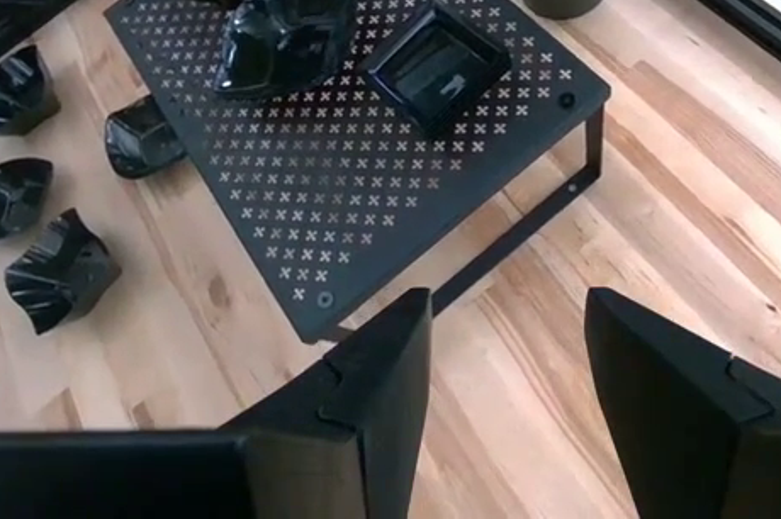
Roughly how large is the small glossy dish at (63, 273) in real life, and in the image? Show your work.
Real size: about 7.8 cm
Edge pixels: (32, 244), (89, 311)
Size in the image = sqrt((89 - 32)^2 + (311 - 244)^2) = 88 px
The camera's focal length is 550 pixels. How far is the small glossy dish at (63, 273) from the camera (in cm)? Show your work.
Distance from the camera = focal length * real size / size in the image = 550 * 7.8 / 88 = 48.8 cm
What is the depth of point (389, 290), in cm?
43.4
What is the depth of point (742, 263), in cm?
38.3
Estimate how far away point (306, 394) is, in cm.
6.4
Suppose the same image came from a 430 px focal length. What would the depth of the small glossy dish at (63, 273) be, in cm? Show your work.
Distance from the camera = focal length * real size / size in the image = 430 * 7.8 / 88 = 38.1 cm
